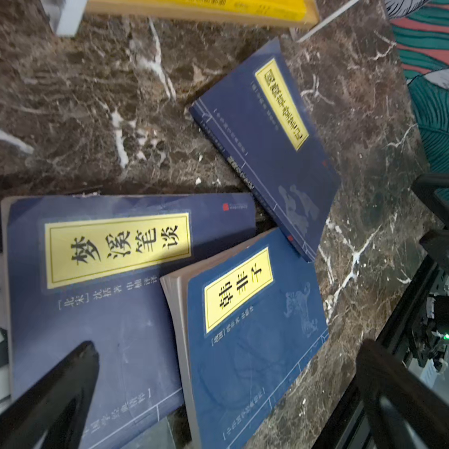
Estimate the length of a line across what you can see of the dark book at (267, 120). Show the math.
True size ~ 18.3 cm
Endpoints: (230, 73), (332, 202)
Size in the image = sqrt((332 - 230)**2 + (202 - 73)**2) = 164 px
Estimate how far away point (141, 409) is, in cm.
15.6
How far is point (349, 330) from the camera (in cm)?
34.1
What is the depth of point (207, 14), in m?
0.223
